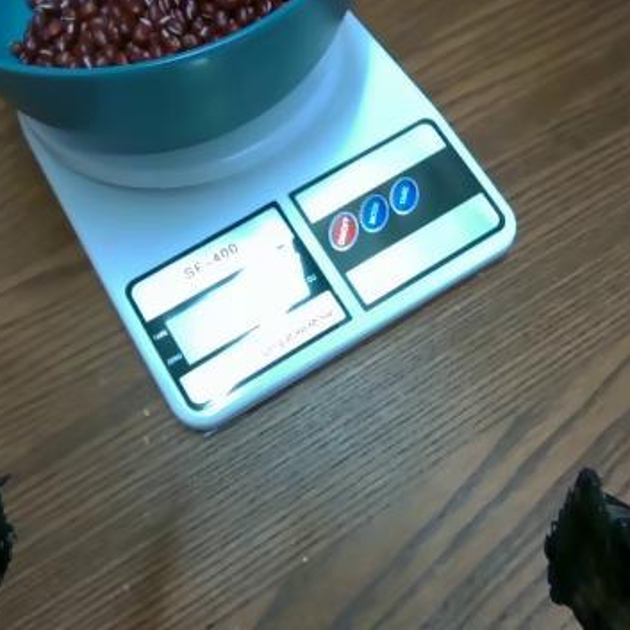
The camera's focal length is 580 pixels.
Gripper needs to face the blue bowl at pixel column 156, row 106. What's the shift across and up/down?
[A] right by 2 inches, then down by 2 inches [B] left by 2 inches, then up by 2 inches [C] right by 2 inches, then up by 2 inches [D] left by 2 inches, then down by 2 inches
[B] left by 2 inches, then up by 2 inches
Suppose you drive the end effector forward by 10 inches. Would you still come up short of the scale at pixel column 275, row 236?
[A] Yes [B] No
[B] No
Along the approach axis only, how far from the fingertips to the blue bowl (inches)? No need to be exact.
4 inches
